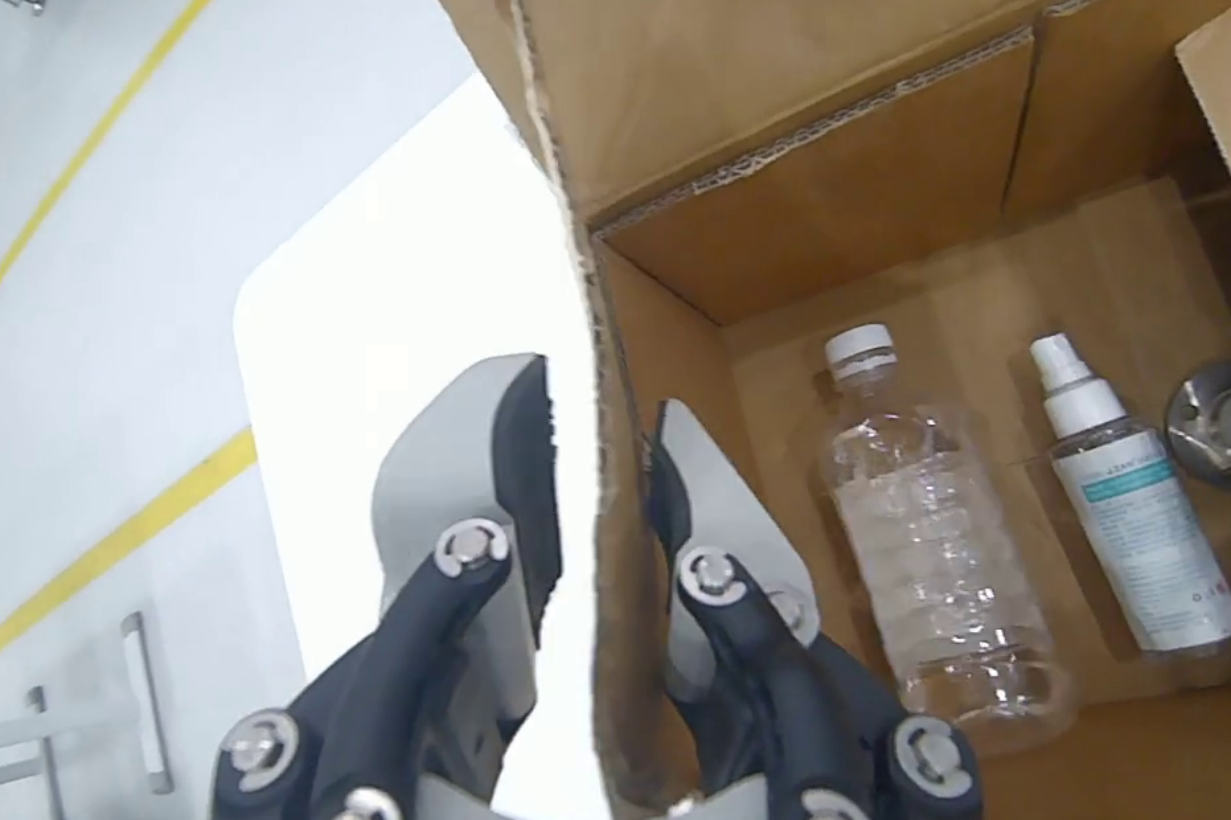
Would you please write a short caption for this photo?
Robot gripper at a cardboard box holding bottles
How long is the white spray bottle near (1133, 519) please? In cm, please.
14.1 cm
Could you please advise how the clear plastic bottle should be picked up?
Grip it gently to avoid crushing it
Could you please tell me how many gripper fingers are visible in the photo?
There are two gripper fingers visible.
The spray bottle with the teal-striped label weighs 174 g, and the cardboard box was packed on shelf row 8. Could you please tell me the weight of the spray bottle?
174 g
